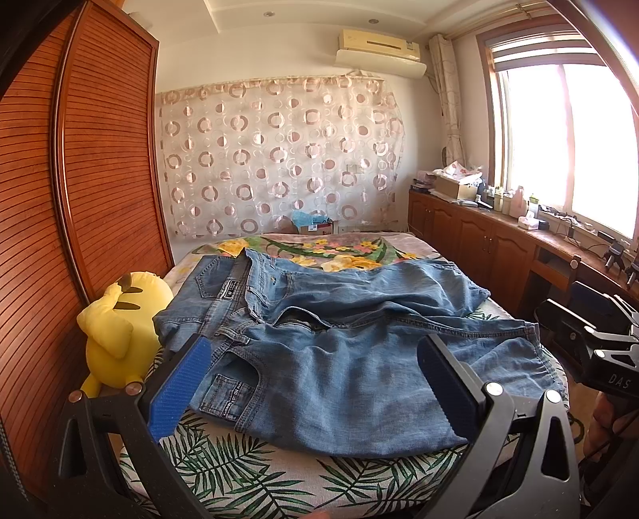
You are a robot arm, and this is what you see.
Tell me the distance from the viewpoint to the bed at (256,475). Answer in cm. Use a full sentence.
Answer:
The bed at (256,475) is at a depth of 18 cm.
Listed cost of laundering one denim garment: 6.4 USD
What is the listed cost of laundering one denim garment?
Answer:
6.4 USD
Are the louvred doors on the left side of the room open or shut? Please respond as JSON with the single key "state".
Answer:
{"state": "shut"}
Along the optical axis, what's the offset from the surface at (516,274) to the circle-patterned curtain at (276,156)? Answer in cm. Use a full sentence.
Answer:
The circle-patterned curtain at (276,156) is farther from the camera than the surface at (516,274) by 81 cm.
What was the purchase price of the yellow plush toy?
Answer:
Cannot be determined from the photo.
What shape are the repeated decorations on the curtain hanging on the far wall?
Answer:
The repeated decorations on the curtain are circular.
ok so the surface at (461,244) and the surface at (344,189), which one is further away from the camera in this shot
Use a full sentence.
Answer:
Of the surface at (461,244) and the surface at (344,189), the more distant from the viewpoint is the surface at (344,189).
